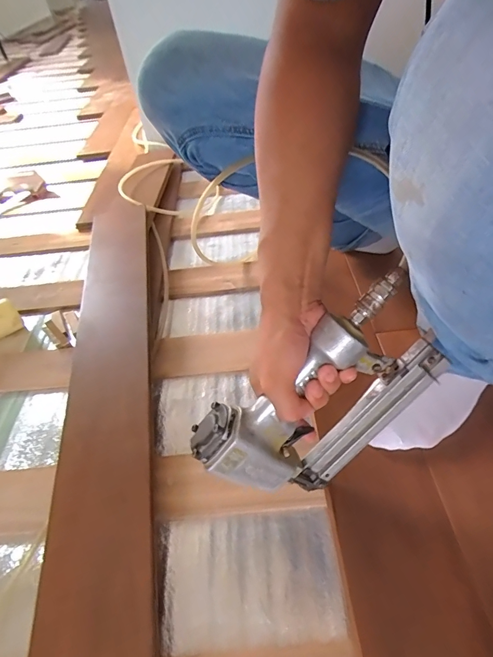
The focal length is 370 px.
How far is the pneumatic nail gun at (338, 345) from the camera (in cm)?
38.5
